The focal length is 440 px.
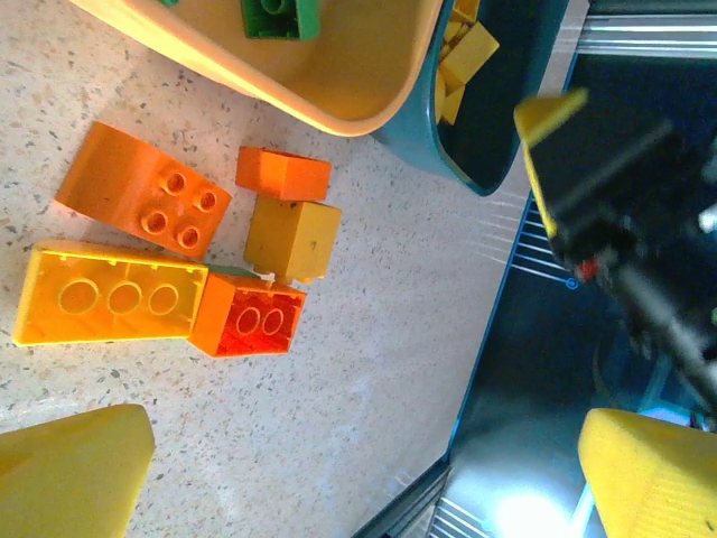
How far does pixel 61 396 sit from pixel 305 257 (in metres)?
0.12

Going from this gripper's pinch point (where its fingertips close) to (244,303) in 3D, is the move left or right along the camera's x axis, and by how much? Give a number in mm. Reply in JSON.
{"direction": "left", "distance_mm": 50}

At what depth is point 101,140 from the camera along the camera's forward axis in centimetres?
14.9

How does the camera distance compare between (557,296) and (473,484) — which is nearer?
(557,296)

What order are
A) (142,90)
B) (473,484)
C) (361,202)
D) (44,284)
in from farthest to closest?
(473,484), (361,202), (142,90), (44,284)

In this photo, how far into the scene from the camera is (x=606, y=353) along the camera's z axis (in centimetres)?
63.7

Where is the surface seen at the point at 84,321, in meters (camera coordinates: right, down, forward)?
(-0.095, 0.018, 0.149)

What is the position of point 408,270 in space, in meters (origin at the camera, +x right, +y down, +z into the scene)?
(0.045, 0.002, 0.393)

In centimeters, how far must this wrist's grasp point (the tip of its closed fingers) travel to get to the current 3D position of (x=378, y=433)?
38.4

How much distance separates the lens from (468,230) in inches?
19.19

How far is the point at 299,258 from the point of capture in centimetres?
21.6

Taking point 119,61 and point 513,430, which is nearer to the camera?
point 119,61

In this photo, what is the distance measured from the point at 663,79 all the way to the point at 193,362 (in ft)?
2.35

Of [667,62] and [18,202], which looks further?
[667,62]

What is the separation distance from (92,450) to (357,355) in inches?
11.62

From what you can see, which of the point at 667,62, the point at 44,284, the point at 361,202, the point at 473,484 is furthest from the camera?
the point at 473,484

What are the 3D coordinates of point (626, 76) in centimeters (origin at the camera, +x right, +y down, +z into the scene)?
(39.4, -28.1, 63.3)

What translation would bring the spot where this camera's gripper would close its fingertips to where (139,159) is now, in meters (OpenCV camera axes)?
(-0.078, -0.072, 0.058)

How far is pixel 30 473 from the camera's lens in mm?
63

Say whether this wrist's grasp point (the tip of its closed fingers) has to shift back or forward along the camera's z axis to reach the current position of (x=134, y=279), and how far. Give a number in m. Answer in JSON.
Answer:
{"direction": "forward", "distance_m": 0.069}

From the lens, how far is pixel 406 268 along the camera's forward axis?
1.272 ft

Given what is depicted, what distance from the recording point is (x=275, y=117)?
0.712 ft

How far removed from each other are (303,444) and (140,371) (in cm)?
17.3

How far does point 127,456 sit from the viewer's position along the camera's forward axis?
0.281 ft

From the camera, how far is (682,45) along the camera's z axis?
0.59m

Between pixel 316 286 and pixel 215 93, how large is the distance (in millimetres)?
138

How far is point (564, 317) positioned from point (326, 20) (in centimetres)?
60.3
